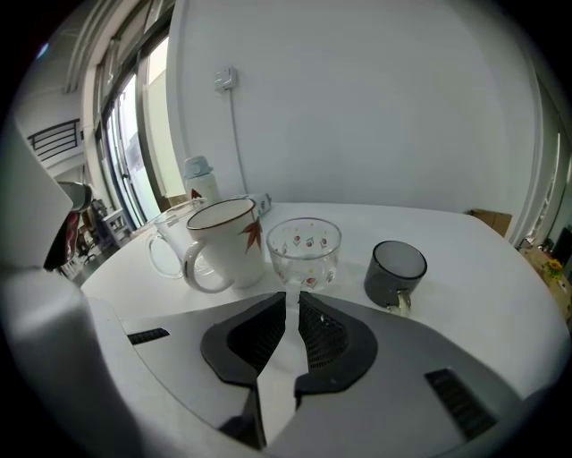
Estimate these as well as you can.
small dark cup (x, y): x=395, y=271
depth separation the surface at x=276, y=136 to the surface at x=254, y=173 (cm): 8.8
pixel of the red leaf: x=252, y=234
